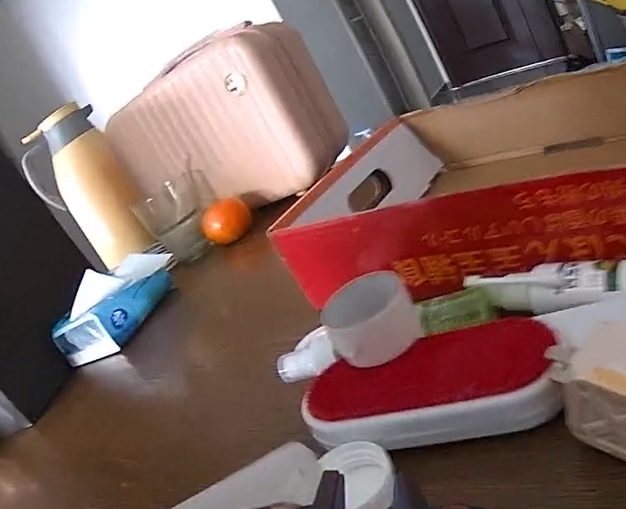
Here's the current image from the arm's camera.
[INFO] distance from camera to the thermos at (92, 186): 84.7 cm
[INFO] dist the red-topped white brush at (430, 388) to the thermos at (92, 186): 77.0 cm
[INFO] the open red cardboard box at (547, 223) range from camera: 26.0 cm
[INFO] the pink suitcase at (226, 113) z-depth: 68.3 cm
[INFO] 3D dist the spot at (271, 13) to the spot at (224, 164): 238.7 cm
